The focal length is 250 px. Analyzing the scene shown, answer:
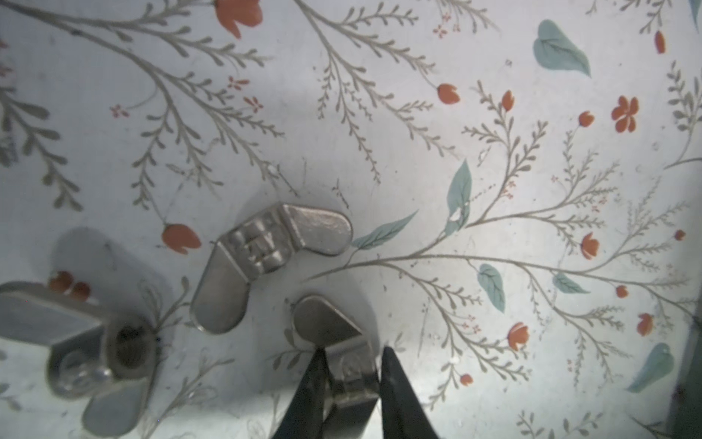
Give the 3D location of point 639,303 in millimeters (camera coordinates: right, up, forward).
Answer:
(148, -40, 126)

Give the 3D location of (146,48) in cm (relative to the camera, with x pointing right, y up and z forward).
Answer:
(-6.5, 5.1, 8.0)

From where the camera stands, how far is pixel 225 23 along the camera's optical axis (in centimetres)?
8.4

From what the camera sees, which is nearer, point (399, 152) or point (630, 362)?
point (399, 152)

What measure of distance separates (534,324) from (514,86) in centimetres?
10.0

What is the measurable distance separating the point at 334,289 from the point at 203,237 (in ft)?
0.162

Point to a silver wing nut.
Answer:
(324,324)

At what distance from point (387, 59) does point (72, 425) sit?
0.525ft

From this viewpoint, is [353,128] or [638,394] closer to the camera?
[353,128]

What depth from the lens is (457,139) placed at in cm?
10.2

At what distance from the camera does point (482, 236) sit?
0.351 ft

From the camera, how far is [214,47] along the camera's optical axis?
0.274 feet

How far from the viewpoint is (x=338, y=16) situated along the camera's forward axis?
0.295ft

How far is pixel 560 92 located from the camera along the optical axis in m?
0.109

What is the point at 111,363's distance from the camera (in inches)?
2.73

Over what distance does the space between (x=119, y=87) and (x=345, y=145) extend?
73 millimetres

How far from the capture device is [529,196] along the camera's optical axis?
0.361ft

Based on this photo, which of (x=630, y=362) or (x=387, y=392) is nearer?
(x=387, y=392)
